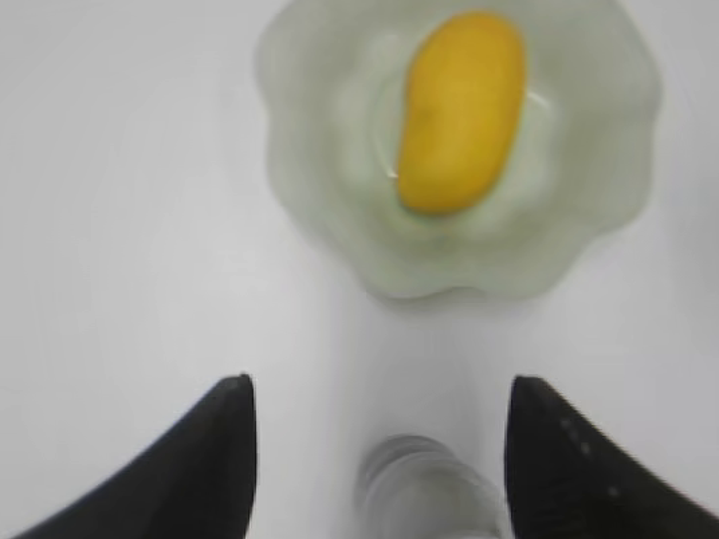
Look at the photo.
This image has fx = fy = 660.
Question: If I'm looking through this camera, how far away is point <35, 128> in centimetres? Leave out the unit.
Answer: 38

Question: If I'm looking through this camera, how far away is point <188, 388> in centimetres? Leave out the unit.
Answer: 36

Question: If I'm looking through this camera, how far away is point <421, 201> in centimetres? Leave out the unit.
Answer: 35

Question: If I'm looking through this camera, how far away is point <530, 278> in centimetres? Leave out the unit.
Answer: 33

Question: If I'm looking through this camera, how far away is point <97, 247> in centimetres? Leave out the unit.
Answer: 37

